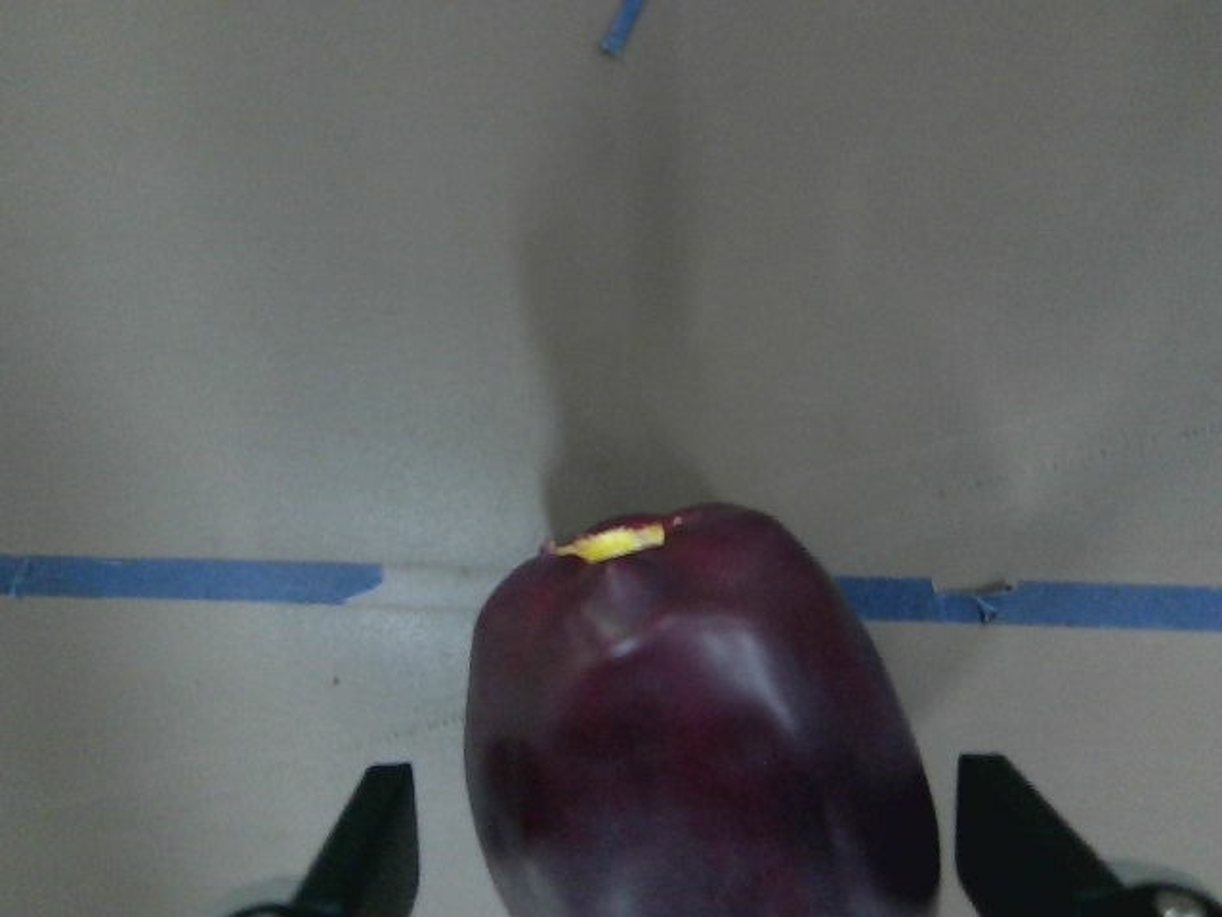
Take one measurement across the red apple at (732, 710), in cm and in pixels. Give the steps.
Actual size ~ 6.9 cm
Edges: (468, 710), (900, 710)
Apparent size = 900 - 468 = 432 px
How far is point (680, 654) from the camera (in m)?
0.118
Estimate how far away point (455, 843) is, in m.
0.209
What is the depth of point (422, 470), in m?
0.174
